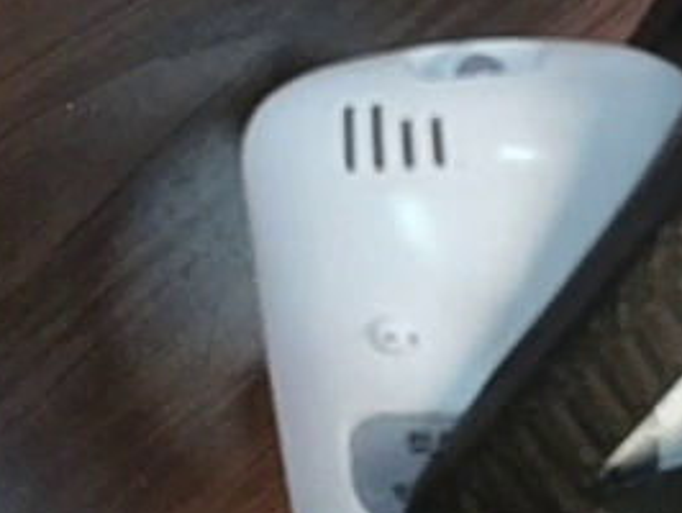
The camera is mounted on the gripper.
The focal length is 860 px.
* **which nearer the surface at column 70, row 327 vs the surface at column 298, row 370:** The surface at column 298, row 370.
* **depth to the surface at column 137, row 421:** 21.7 cm.
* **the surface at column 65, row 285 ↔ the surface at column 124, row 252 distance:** 1.8 cm.
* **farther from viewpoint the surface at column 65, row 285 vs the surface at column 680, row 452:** The surface at column 65, row 285.
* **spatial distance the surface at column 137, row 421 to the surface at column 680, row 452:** 16.9 cm.
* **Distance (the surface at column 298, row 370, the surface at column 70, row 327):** 15.7 cm.
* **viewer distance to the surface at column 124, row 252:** 22.3 cm.
